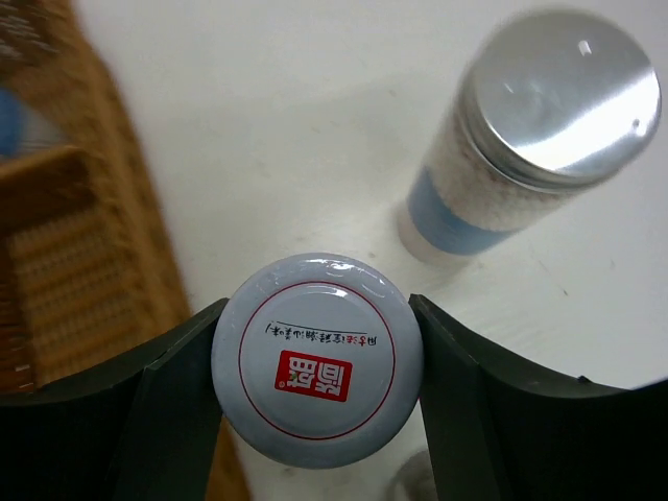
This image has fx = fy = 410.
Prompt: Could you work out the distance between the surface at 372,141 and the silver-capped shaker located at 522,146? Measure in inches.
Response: Roughly 6.7 in.

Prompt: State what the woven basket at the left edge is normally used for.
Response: It is normally used for holding and organising small items.

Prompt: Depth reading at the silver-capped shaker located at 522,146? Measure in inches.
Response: Roughly 4.8 in.

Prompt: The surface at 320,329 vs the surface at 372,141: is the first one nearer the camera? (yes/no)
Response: Yes.

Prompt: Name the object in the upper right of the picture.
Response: a shaker with a metal lid

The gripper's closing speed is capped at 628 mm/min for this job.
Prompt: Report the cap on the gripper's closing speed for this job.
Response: The gripper's closing speed is capped at 628 mm/min.

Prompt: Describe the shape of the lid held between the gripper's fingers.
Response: The lid is round, like a disc.

